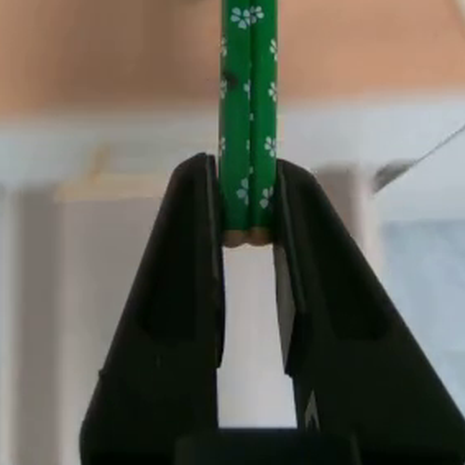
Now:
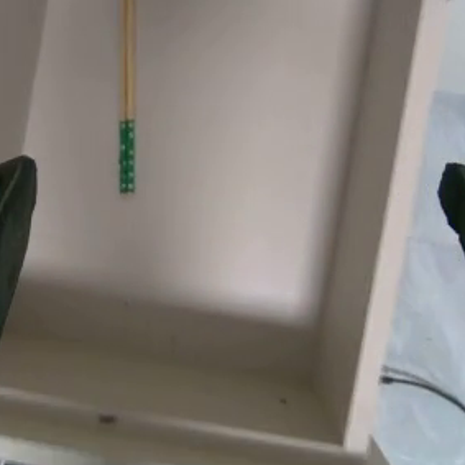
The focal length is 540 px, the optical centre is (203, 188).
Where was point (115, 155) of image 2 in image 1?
hidden
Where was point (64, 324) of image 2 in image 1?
out of view
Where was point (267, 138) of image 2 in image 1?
[270, 322]
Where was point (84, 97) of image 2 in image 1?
[113, 320]
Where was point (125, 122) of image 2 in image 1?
hidden
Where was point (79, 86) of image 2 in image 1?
[107, 312]
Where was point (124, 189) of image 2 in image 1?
hidden
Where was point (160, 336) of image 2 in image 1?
out of view
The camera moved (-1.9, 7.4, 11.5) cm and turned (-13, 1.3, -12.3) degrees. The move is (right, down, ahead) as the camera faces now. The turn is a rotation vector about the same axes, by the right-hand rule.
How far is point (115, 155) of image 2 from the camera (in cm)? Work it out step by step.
Same point in image 1: hidden, so can't triangulate
Depth by eye ≈ 54.4 cm
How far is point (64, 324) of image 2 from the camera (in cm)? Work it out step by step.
Same point in image 1: out of view, so can't triangulate
Depth by eye ≈ 52.9 cm
